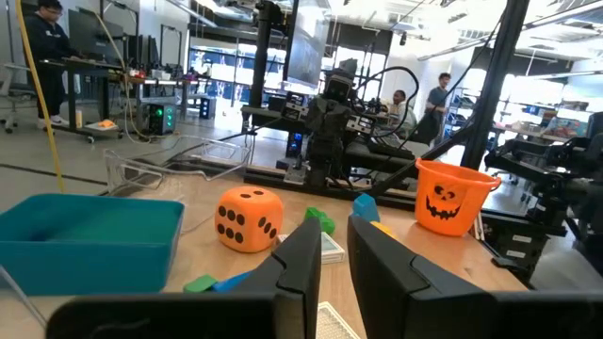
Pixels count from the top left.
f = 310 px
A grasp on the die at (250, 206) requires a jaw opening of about 10 centimetres.
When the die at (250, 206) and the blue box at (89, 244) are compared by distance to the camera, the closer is the blue box.
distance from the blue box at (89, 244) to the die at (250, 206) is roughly 20 centimetres
